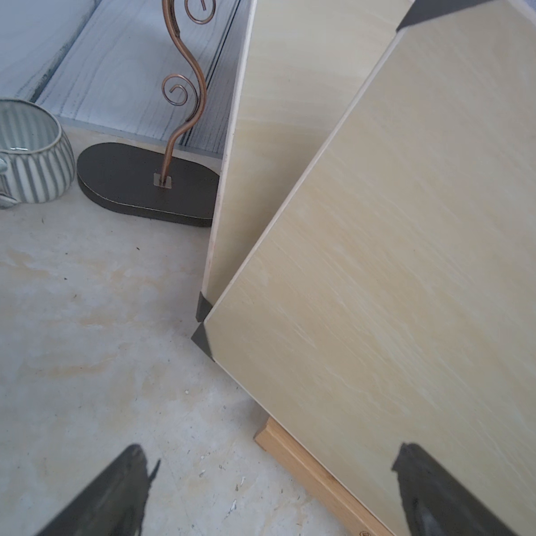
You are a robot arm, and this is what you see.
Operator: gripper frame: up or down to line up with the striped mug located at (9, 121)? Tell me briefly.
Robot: Move the gripper up.
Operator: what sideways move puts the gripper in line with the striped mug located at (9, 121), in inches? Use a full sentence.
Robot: Taken left-right from the claw, the striped mug located at (9, 121) is located 11.3 in to the left.
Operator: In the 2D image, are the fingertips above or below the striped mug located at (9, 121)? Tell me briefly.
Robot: The fingertips appear below the striped mug located at (9, 121) in the 2D image.
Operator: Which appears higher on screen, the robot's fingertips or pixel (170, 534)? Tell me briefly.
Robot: In the frame, the robot's fingertips appear higher than pixel (170, 534).
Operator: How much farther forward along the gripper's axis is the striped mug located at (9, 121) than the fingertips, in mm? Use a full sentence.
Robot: Moving straight along its axis, the tool tip reaches the level of the striped mug located at (9, 121) after 315 mm.
